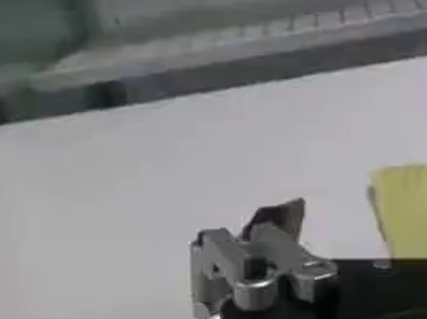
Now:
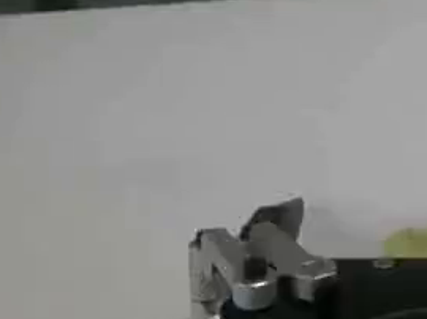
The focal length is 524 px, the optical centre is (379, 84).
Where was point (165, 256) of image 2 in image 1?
[266, 197]
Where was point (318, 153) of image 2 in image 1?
[339, 150]
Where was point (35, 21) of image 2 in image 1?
[148, 106]
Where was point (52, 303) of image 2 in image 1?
[217, 218]
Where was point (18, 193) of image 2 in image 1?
[179, 184]
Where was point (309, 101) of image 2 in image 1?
[331, 128]
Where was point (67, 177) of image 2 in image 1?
[203, 175]
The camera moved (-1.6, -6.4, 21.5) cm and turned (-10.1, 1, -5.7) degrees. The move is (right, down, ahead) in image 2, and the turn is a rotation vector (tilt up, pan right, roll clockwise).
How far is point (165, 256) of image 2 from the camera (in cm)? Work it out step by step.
Same point in image 1: (266, 197)
Lens distortion: small
With the camera's turn undone = (266, 197) rotated by (10.1, -1, 5.7) degrees = (253, 91)
Shift in y = 91 - 256 = -165 px
Pixels from centre = 91 - 84 = 7 px
Depth = (focal length * move down - pixels from centre * move ahead) / shift = (524 * (-6.4) - 7 * 21.5) / (-165) = (-3353.6 - 150.5) / (-165) = -3504.1 / (-165) = 21.2 cm
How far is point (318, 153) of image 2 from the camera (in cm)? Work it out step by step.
Same point in image 1: (339, 150)
Lens distortion: small
With the camera's turn undone = (339, 150) rotated by (10.1, -1, 5.7) degrees = (328, 53)
Shift in y = 53 - 153 = -100 px
Pixels from centre = 53 - 84 = -31 px
Depth = (focal length * move down - pixels from centre * move ahead) / shift = (524 * (-6.4) - (-31) * 21.5) / (-100) = (-3353.6 - (-666.5)) / (-100) = -2687.1 / (-100) = 26.9 cm
